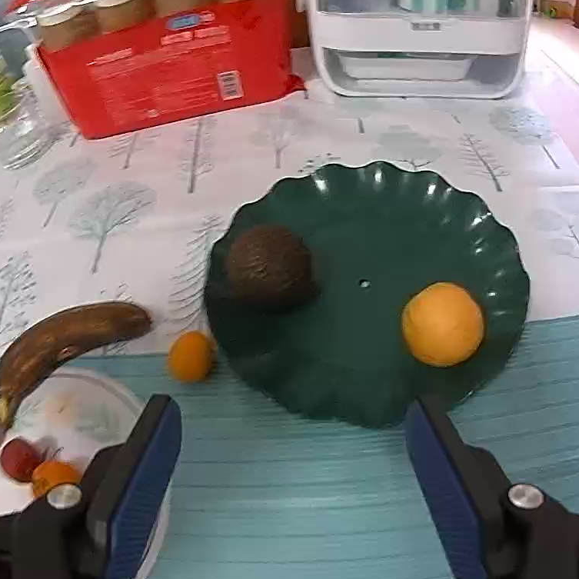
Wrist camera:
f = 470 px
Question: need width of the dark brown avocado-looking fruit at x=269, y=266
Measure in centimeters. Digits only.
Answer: 6.0

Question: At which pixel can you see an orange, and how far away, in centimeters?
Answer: x=444, y=324, 27.6cm

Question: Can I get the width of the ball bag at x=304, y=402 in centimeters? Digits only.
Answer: not visible

